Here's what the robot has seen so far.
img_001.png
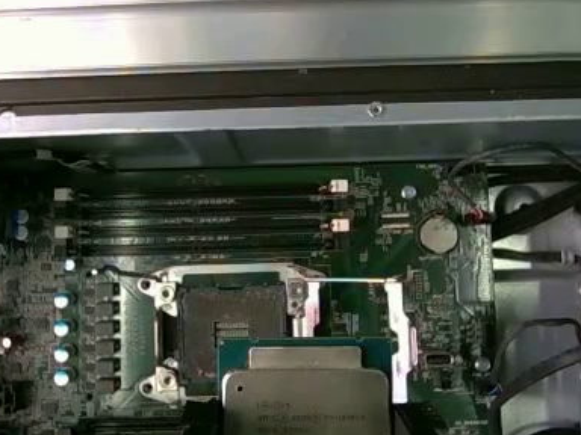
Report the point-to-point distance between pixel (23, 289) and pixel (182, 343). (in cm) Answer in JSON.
{"estimate_cm": 9.4}
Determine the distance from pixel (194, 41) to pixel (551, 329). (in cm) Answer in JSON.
{"estimate_cm": 26.9}
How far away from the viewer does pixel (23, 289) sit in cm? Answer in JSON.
{"estimate_cm": 32.6}
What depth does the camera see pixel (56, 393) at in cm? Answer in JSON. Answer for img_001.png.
{"estimate_cm": 32.4}
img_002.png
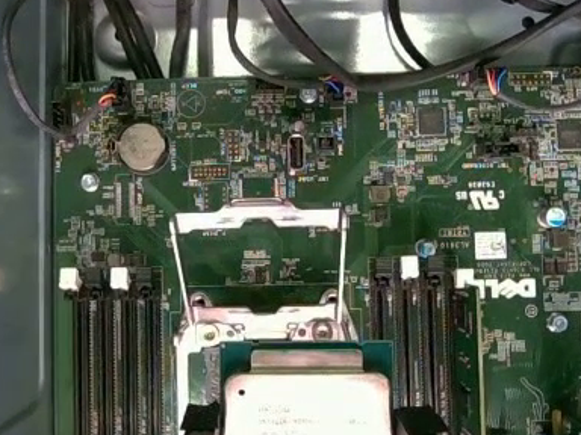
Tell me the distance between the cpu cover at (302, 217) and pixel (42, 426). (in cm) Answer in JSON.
{"estimate_cm": 13.6}
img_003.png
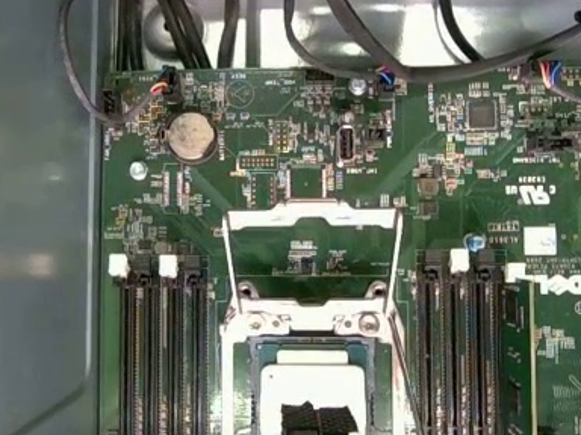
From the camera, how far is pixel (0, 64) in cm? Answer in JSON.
{"estimate_cm": 17.7}
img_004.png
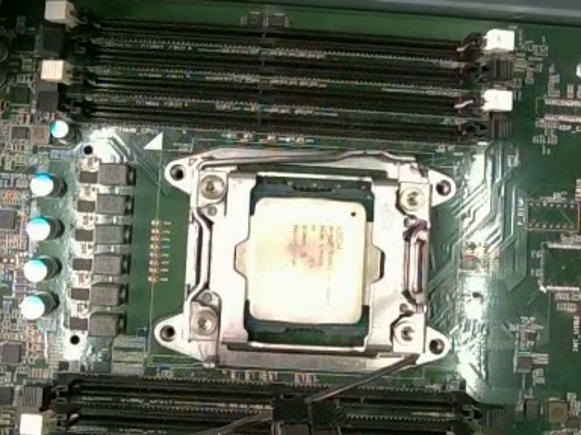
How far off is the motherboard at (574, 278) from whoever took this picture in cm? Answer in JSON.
{"estimate_cm": 21.8}
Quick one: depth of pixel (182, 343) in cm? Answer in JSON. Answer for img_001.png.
{"estimate_cm": 32.3}
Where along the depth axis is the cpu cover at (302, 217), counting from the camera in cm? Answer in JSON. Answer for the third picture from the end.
{"estimate_cm": 24.8}
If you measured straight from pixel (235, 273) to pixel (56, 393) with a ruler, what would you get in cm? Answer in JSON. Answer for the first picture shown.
{"estimate_cm": 11.8}
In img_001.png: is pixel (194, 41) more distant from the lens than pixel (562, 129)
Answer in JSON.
{"estimate": true}
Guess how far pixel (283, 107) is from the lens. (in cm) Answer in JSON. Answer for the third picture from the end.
{"estimate_cm": 25.4}
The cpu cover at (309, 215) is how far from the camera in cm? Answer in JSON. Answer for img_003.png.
{"estimate_cm": 25.2}
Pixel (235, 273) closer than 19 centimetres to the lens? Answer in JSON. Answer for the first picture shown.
{"estimate": false}
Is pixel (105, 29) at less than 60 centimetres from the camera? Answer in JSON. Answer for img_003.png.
{"estimate": true}
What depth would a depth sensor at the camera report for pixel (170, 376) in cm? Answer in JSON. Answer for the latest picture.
{"estimate_cm": 20.8}
